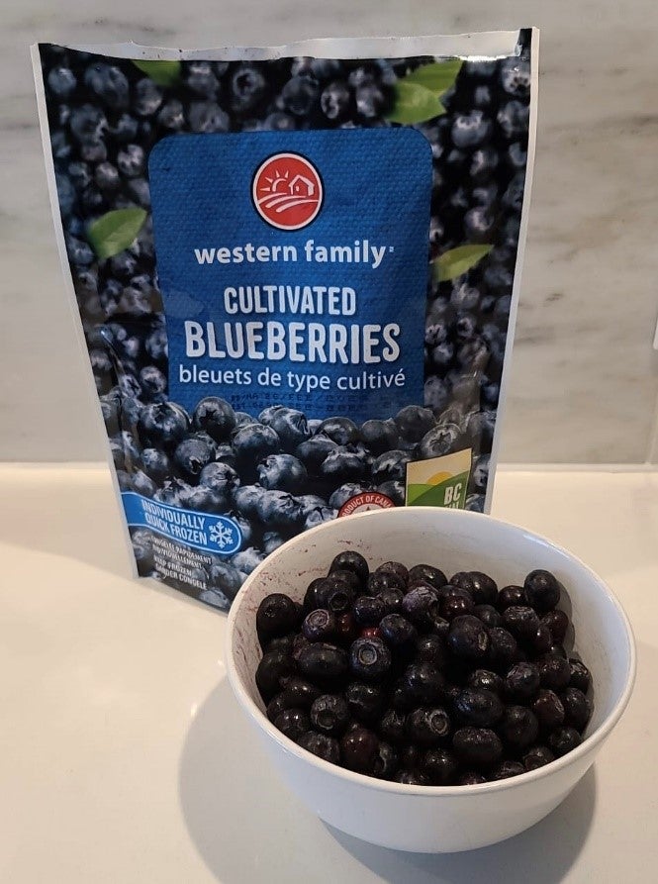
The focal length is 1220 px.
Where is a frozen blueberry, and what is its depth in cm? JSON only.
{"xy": [273, 673], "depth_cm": 44.1}
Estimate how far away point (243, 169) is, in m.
0.479
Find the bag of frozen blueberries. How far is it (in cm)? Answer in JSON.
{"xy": [290, 278], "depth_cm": 49.3}
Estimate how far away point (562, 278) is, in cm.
59.3
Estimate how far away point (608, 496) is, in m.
0.637
